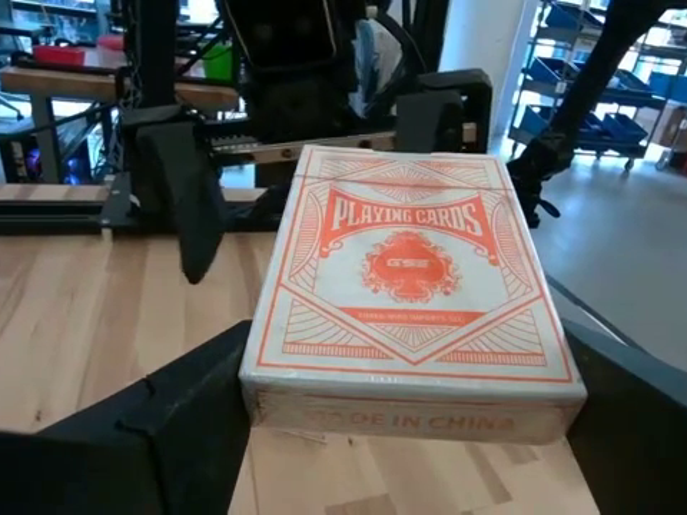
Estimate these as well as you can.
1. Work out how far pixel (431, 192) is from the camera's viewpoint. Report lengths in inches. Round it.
5 in
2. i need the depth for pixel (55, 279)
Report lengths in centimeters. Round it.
52 cm
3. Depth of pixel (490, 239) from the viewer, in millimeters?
117 mm
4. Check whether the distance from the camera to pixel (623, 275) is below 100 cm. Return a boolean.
False
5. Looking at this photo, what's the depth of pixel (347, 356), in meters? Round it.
0.09 m
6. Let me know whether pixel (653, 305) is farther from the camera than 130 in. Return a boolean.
False
